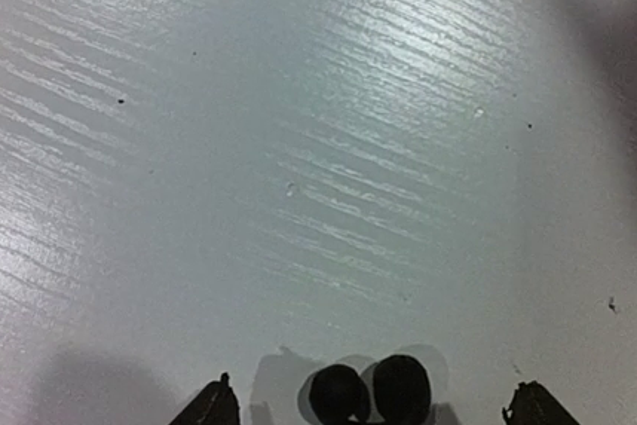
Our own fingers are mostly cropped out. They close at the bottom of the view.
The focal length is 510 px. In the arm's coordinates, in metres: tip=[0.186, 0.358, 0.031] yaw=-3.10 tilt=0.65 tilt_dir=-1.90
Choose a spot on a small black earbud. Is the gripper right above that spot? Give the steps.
Small black earbud: at (400, 378)
Spot straight below the gripper: (361, 391)
Gap right in the picture ≈ 0.009 m
Gap up in the picture ≈ 0.003 m
Picture right, in the arm's axes = (cos(yaw), sin(yaw)) = (cos(-3.10), sin(-3.10)) = (-0.999, -0.042)
Picture up, in the arm's axes = (-sin(yaw), cos(yaw)) = (0.042, -0.999)
Move = gap right × picture right + gap up × picture up = 0.009 × (-0.999, -0.042) + 0.003 × (0.042, -0.999) = (-0.009, -0.003) m
Target = tip + move = (0.186, 0.358) + (-0.009, -0.003) = (0.177, 0.355) m
Distance to move = √((-0.009)² + (-0.003)²) = 0.009 m
Lined up (within 0.02 m)? 0.009 < 0.02, so yes
